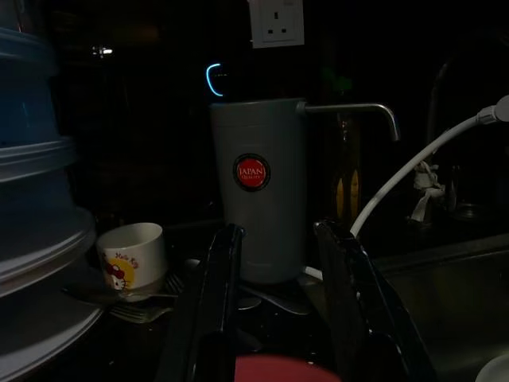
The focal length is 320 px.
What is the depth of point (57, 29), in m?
0.42
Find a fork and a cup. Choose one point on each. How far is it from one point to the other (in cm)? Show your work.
Fork: at (130, 313), depth ~ 38.4 cm
Cup: at (131, 250), depth ~ 38.7 cm
Gap across the image ~ 7.5 cm
Depth gap = 38.7 - 38.4 = 0.3 cm
Straight-line distance = sqrt(gap across the image**2 + depth gap**2) = sqrt(7.5**2 + 0.3**2) = 7.5 cm
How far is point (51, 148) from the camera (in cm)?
31.5
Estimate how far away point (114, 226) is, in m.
0.51
